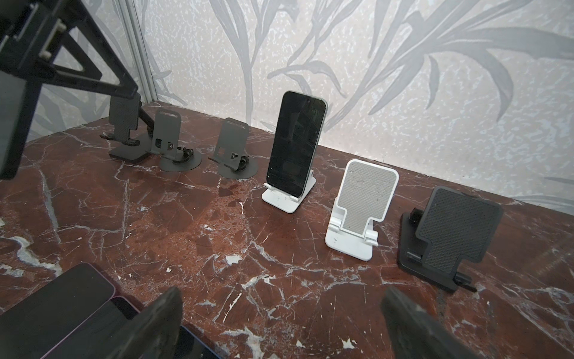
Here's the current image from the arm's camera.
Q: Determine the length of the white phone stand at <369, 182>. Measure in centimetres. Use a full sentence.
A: The longest side of the white phone stand at <369, 182> is approximately 12.2 centimetres.
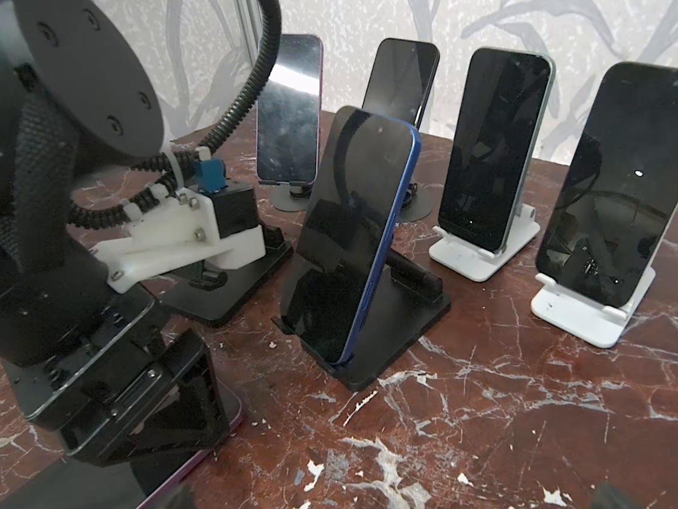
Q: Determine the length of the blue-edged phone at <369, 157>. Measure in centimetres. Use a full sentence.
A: The longest side of the blue-edged phone at <369, 157> is approximately 14.6 centimetres.
